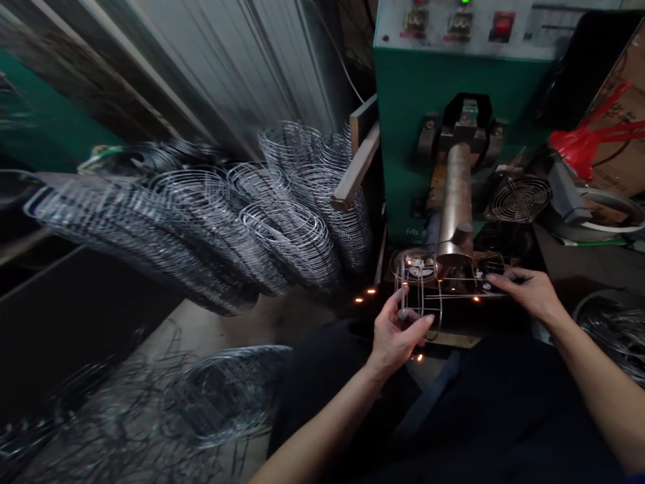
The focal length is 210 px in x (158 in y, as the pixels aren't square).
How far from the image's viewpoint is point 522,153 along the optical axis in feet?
1.090

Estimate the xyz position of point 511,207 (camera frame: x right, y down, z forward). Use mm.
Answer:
(441, -117, 389)

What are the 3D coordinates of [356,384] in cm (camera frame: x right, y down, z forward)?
(4.4, 25.4, 29.0)

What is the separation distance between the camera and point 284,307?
109.0cm

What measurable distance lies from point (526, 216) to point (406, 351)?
50.0 cm

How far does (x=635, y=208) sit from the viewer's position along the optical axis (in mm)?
399

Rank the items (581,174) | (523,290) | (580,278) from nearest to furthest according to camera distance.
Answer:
(523,290)
(581,174)
(580,278)

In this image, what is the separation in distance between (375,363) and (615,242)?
3.375 ft

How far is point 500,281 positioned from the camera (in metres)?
0.248

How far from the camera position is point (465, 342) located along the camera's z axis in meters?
0.635

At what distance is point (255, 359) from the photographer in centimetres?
59.2

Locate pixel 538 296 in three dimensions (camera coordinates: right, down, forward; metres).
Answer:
(0.298, 0.106, 0.215)

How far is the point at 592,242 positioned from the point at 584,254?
2.70 inches

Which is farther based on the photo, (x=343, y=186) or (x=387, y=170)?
(x=387, y=170)

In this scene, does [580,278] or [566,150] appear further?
[580,278]

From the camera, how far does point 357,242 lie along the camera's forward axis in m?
0.732

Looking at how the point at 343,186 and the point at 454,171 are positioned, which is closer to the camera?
the point at 454,171

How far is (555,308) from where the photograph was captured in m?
0.201

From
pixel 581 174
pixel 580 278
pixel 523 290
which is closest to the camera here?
pixel 523 290

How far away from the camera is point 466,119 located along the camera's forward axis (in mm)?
283

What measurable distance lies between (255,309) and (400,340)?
103.2 centimetres

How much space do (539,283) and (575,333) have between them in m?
0.092

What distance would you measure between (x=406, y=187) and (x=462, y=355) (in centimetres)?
80.5
